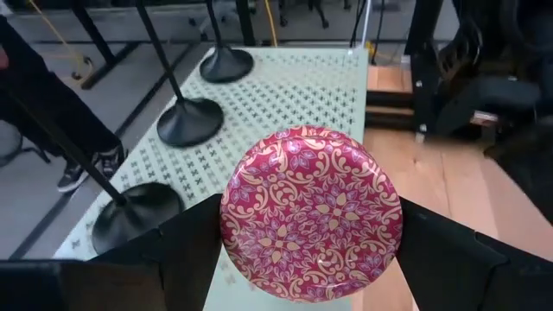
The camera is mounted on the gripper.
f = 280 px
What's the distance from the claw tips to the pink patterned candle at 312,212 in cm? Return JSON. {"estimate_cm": 2.1}
